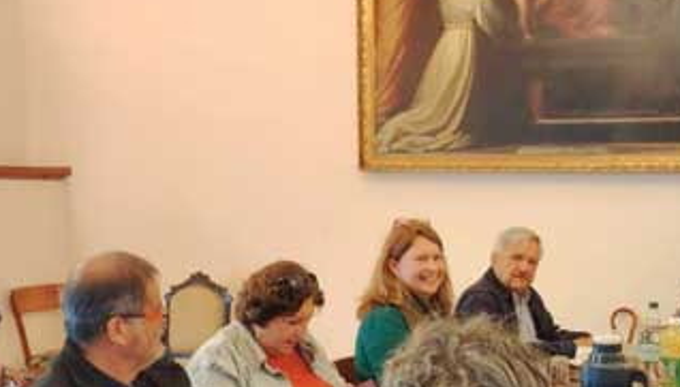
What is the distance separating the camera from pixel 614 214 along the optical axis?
4394 millimetres

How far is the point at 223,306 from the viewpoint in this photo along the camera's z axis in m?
5.21

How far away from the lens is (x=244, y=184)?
5.34 m

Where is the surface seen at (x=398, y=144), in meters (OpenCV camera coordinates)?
(0.30, -0.24, 4.84)

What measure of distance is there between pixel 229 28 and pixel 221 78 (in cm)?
27

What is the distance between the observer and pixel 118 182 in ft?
18.8

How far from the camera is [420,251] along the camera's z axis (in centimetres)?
330

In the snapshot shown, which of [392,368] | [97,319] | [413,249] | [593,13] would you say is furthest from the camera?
[593,13]

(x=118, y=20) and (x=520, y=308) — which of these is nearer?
(x=520, y=308)

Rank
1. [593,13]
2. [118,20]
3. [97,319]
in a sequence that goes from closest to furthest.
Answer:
[97,319] → [593,13] → [118,20]

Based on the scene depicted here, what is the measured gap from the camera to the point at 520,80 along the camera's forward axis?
4.51 metres

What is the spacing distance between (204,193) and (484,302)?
7.92ft

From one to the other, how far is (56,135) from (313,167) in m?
1.69

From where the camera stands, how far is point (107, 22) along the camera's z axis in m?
5.74

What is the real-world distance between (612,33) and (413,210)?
4.39ft

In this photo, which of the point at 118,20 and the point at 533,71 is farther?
the point at 118,20

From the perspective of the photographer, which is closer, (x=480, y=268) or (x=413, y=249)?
(x=413, y=249)

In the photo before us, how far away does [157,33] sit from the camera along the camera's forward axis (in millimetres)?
5603

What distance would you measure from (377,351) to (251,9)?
8.77ft

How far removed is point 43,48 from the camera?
5934 millimetres

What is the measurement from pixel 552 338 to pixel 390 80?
1.70 m

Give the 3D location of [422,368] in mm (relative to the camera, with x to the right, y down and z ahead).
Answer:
(92, 196, 1066)

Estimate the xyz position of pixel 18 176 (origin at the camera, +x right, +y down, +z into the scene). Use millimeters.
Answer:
(-1739, -86, 5640)
